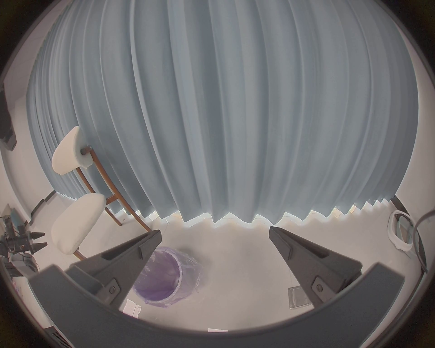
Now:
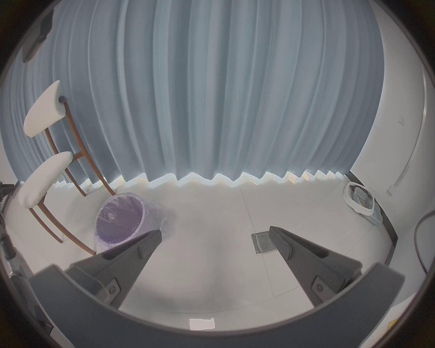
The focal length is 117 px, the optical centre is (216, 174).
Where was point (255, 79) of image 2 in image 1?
[304, 116]
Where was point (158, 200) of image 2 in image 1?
[193, 243]
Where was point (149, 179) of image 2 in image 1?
[185, 219]
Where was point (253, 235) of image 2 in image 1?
[289, 289]
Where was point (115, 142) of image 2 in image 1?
[149, 185]
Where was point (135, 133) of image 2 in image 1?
[169, 180]
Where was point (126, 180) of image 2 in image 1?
[162, 217]
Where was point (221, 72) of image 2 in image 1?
[262, 109]
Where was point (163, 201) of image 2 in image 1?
[199, 244]
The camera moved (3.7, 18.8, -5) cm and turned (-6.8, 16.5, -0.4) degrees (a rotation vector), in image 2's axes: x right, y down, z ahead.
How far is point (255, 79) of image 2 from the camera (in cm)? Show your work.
Same point in image 1: (304, 116)
Lens distortion: too large to triangulate
Depth ≈ 44.0 cm
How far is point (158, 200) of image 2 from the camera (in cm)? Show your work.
Same point in image 1: (193, 243)
Lens distortion: too large to triangulate
Depth ≈ 70.9 cm
